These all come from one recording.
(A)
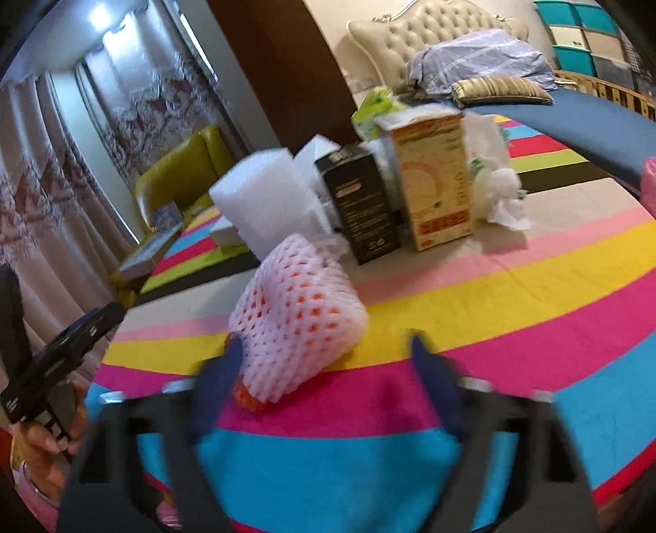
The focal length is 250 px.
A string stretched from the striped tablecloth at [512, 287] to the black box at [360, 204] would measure 4.7 inches.
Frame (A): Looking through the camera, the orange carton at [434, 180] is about 6.0 inches away.
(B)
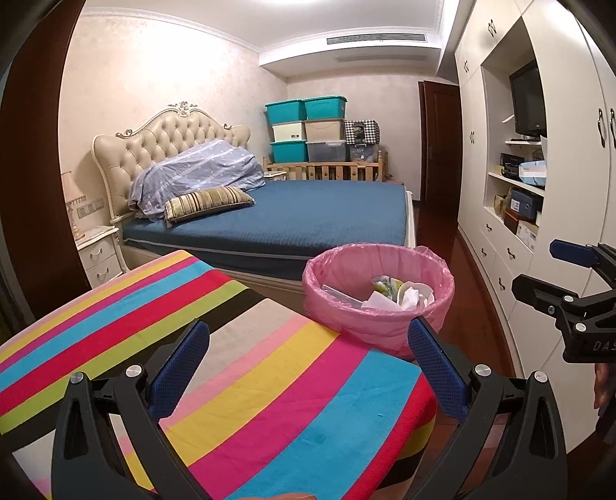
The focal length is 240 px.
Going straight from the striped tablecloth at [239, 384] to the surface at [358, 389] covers 4.7 inches.
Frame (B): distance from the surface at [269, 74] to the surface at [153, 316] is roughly 166.2 inches
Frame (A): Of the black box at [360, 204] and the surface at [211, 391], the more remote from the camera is the black box at [360, 204].
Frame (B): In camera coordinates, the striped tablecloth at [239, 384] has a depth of 8.2 inches.
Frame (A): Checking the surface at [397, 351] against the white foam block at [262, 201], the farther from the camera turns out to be the white foam block at [262, 201].
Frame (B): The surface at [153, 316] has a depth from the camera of 12.0 inches.
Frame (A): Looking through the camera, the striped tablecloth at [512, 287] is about 5.3 inches away.
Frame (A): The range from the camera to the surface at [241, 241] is 13.4 inches.
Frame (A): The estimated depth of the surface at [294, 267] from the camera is 5.4 inches.
